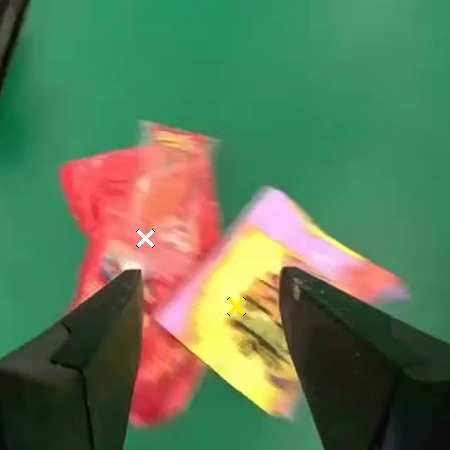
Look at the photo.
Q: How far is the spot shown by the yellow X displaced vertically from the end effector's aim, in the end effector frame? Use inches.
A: down by 1.7
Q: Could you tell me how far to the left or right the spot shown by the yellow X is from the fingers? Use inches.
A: right by 0.7
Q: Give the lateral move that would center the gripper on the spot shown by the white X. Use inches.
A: left by 0.9
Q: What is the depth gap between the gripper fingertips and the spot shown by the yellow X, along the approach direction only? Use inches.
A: 2.4
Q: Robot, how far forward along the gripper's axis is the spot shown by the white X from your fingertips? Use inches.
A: 3.0
